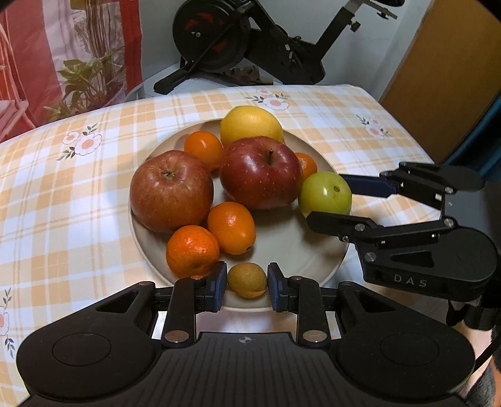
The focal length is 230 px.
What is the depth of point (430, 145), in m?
0.589
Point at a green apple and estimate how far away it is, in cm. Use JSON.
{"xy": [325, 194], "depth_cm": 17.7}
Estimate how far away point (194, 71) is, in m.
1.158
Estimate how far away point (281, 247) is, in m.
0.201
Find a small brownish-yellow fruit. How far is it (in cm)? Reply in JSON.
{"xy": [247, 279], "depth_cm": 14.7}
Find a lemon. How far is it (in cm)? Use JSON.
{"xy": [250, 124], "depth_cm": 20.2}
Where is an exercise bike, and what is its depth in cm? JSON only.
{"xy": [250, 44], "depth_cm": 93.5}
